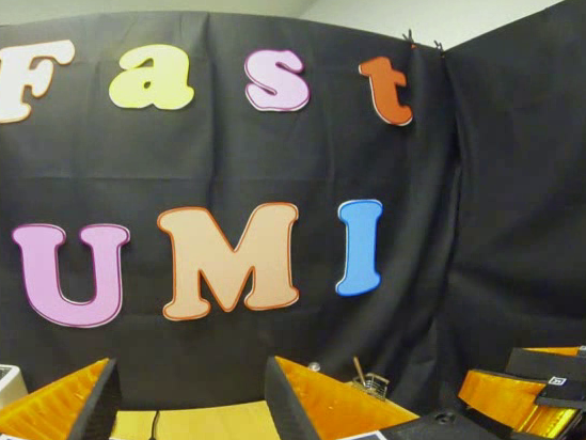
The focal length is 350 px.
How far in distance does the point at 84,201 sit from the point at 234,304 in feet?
1.514

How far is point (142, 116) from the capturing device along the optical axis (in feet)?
2.464

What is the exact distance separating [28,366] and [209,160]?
0.777 m

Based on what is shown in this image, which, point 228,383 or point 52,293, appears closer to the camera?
point 52,293

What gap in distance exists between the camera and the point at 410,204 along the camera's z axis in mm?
991

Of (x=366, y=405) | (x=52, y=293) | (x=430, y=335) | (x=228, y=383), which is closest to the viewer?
(x=366, y=405)

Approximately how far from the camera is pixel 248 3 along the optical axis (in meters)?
1.206

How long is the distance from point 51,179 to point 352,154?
79.6 centimetres

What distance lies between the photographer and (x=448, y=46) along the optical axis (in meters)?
0.935

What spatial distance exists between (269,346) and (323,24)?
112.1 centimetres

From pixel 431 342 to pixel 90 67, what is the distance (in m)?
1.398

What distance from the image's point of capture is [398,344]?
1003 millimetres

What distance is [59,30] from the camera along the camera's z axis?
68.1 centimetres

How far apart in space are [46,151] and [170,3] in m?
0.932

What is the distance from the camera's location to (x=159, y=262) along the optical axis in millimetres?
744

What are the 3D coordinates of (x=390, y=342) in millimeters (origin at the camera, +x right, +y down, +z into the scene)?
(329, 423, 988)

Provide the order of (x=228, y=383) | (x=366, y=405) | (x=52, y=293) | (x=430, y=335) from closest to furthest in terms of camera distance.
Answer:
1. (x=366, y=405)
2. (x=52, y=293)
3. (x=228, y=383)
4. (x=430, y=335)

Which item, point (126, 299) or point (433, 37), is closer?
point (126, 299)

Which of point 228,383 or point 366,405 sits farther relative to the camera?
point 228,383

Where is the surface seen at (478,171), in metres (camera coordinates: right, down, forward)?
(0.563, -0.149, 0.895)

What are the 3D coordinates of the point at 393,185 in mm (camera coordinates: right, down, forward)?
(303, -111, 985)

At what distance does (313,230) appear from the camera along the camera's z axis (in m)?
0.893

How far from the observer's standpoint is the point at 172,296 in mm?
751
